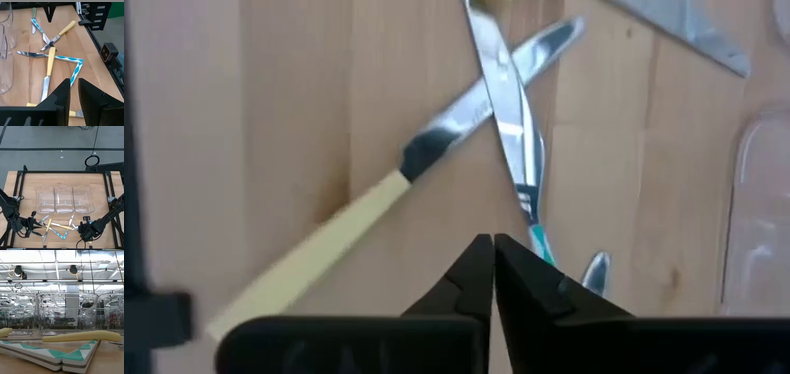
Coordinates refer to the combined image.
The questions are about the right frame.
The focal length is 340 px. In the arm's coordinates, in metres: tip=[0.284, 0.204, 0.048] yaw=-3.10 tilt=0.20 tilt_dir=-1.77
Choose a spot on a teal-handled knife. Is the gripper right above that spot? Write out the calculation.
Teal-handled knife: at (511, 156)
Spot straight below the gripper: (476, 209)
Gap right in the picture ≈ 0.016 m
Gap up in the picture ≈ 0.025 m
Picture right, in the arm's axes = (cos(yaw), sin(yaw)) = (cos(-3.10), sin(-3.10)) = (-0.999, -0.042)
Picture up, in the arm's axes = (-sin(yaw), cos(yaw)) = (0.042, -0.999)
Move = gap right · picture right + gap up · picture up = 0.016 · (-0.999, -0.042) + 0.025 · (0.042, -0.999) = (-0.015, -0.026) m
New position = tip + move = (0.284, 0.204) + (-0.015, -0.026) = (0.269, 0.178) m
Length of the move = √((-0.015)² + (-0.026)²) = 0.030 m
Lined up (within 0.02 m)? 0.030 ≥ 0.02, so no
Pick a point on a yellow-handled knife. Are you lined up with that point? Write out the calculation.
Yellow-handled knife: at (349, 234)
Spot straight below the gripper: (476, 209)
Gap right in the picture ≈ -0.060 m
Gap up in the picture ≈ -0.010 m
Picture right, in the arm's axes = (cos(yaw), sin(yaw)) = (cos(-3.10), sin(-3.10)) = (-0.999, -0.042)
Picture up, in the arm's axes = (-sin(yaw), cos(yaw)) = (0.042, -0.999)
Move = gap right · picture right + gap up · picture up = -0.060 · (-0.999, -0.042) + (-0.010) · (0.042, -0.999) = (0.060, 0.013) m
New position = tip + move = (0.284, 0.204) + (0.060, 0.013) = (0.344, 0.217) m
Length of the move = √(0.060² + 0.013²) = 0.061 m
Lined up (within 0.02 m)? 0.061 ≥ 0.02, so no
